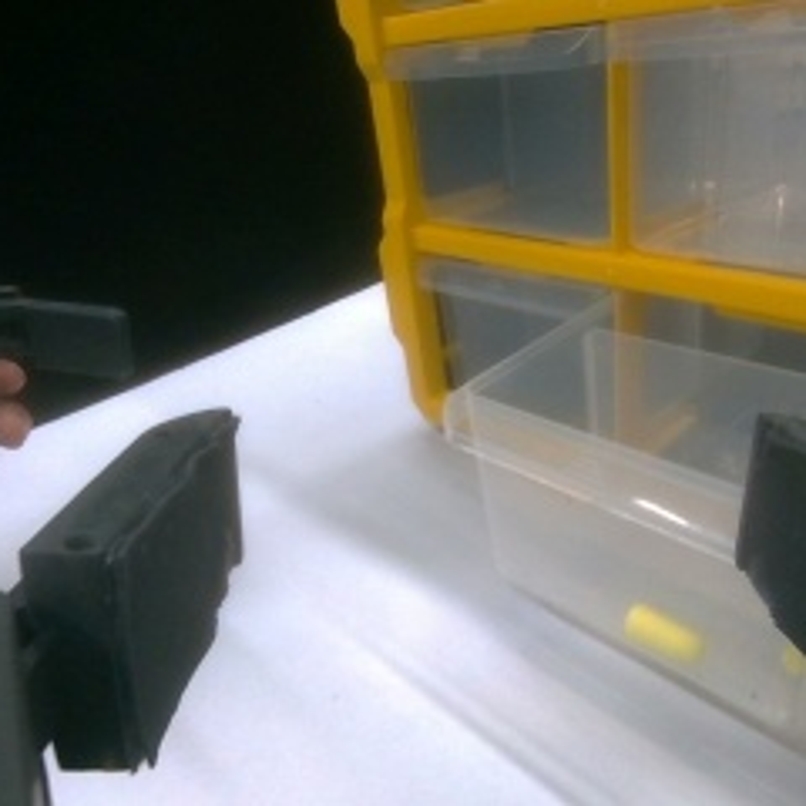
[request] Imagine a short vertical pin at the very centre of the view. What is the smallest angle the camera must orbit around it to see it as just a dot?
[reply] Approximately 62 degrees
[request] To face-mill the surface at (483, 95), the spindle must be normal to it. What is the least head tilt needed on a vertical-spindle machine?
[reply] Approximately 88 degrees
